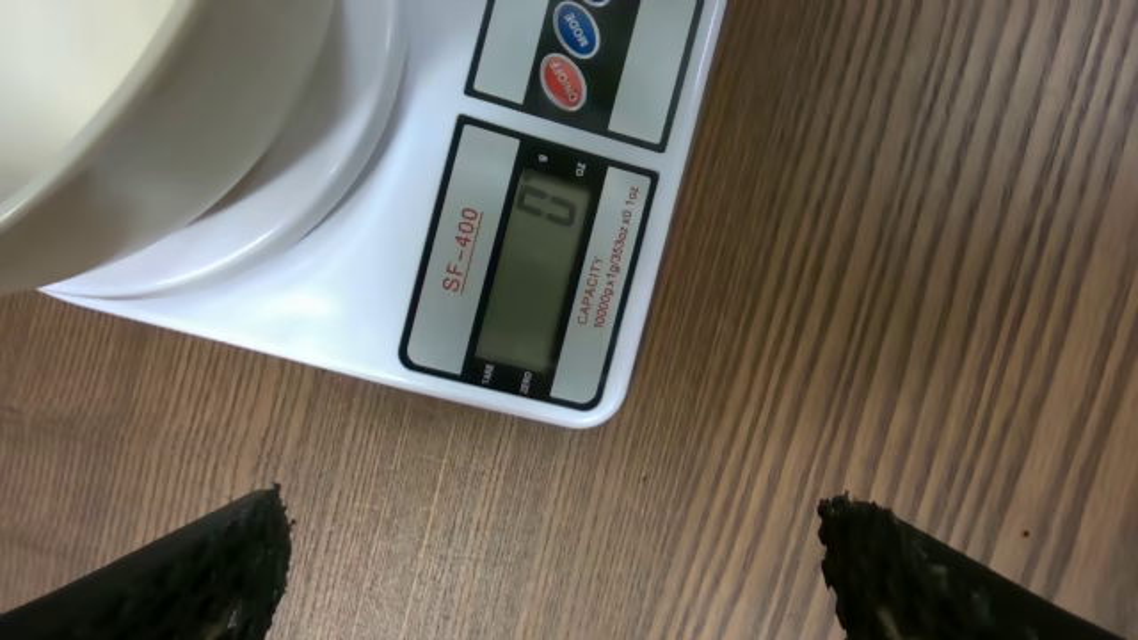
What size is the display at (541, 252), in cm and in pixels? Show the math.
Physical size ≈ 5.1 cm
Edges: (513, 365), (559, 181)
Size in pixels = √((559 − 513)² + (365 − 181)²) = 190 px
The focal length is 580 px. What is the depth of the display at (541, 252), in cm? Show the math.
Depth = focal length × physical size ÷ size in pixels = 580 × 5.1 ÷ 190 = 15.6 cm
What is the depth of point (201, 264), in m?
0.14
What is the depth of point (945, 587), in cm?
7.0
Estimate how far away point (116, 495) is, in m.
0.17
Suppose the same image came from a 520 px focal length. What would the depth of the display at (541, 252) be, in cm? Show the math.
Depth = focal length × physical size ÷ size in pixels = 520 × 5.1 ÷ 190 = 14.0 cm
